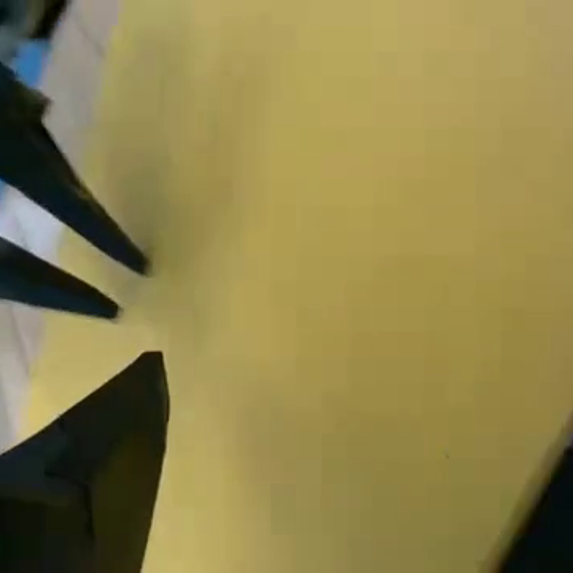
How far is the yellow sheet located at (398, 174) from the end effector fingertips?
About 0.053 metres.
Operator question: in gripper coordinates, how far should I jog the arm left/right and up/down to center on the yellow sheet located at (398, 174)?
0.029 metres to the right; 0.039 metres up.
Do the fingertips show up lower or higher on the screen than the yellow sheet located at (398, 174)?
Lower.
